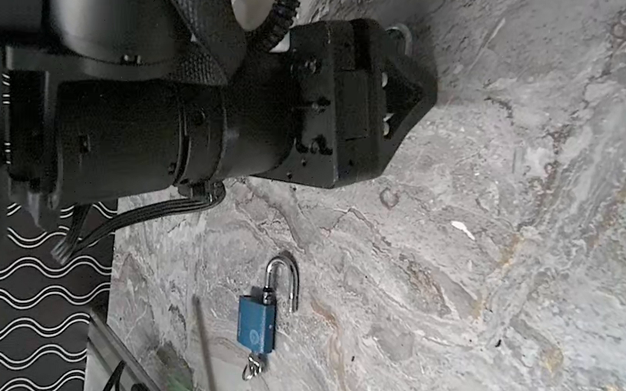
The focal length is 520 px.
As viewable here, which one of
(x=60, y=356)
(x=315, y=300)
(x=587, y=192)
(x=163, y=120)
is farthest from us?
(x=60, y=356)

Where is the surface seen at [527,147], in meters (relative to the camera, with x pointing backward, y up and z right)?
(-0.257, 0.021, 0.096)

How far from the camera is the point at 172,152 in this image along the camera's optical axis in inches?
7.37

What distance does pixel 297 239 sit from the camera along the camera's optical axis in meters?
0.382

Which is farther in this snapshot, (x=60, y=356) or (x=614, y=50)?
(x=60, y=356)

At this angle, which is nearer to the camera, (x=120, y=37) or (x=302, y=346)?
(x=120, y=37)

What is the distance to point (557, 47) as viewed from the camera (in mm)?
249

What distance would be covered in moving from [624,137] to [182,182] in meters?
0.178

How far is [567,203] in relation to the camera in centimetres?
24.4

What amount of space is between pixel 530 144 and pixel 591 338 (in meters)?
0.082

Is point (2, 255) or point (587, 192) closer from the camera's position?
point (587, 192)

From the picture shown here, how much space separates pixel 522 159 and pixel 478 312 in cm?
7.3

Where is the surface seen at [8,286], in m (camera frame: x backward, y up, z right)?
(-0.654, -0.117, -0.419)

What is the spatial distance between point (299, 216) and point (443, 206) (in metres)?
0.122

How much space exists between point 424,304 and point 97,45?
0.722ft

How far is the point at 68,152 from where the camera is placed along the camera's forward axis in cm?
15.8

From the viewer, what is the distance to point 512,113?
26.3 cm

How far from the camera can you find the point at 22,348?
0.678 meters

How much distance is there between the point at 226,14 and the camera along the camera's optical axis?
15.3 centimetres

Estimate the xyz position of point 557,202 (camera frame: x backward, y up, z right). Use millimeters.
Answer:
(-247, -2, 104)

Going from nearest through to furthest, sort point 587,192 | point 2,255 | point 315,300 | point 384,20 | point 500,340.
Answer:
point 587,192
point 500,340
point 384,20
point 315,300
point 2,255

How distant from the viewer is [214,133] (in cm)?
19.7

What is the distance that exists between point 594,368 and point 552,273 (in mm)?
38
